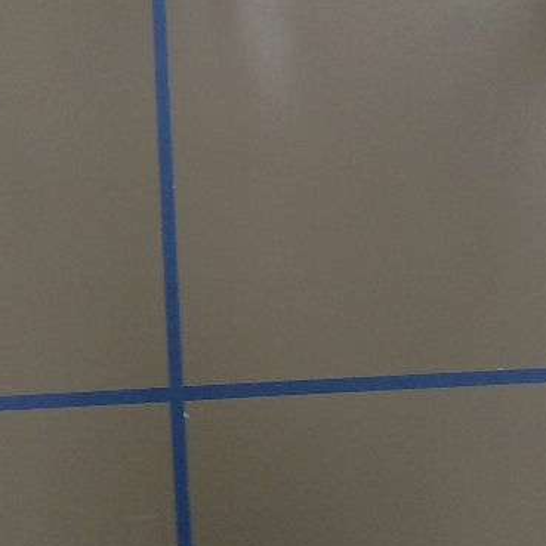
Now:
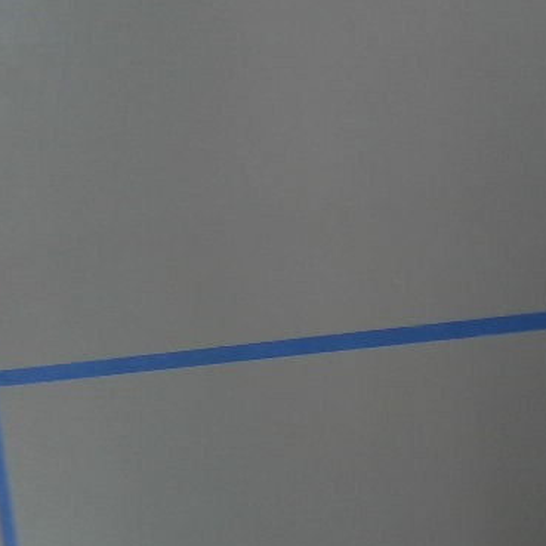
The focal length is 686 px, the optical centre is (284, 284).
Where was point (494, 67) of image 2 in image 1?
[119, 192]
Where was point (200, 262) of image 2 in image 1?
out of view
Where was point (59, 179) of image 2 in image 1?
out of view
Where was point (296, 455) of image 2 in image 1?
out of view
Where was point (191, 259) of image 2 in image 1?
out of view
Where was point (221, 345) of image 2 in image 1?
out of view
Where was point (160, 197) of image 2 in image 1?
out of view
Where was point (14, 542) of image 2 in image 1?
out of view
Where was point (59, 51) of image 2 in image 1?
out of view
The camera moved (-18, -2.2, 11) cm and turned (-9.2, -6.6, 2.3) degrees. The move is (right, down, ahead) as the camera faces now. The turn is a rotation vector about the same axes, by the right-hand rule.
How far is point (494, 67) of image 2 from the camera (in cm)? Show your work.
Match in image 1: (119, 192)
Lens distortion: small
With the camera's turn undone = (119, 192) rotated by (9.2, 6.6, -2.3) degrees = (191, 85)
Parallax in x = 191 - 494 = -303 px
Pixels from centre = 191 - 284 = -93 px
Depth = (focal length * move right - pixels from centre * move ahead) / parallax = (686 * (-18) - (-93) * 11) / (-303) = (-12348 - (-1023)) / (-303) = -11325 / (-303) = 37.4 cm
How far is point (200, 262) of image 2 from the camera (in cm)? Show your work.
Match in image 1: out of view, so can't triangulate
Depth by eye ~ 40.3 cm
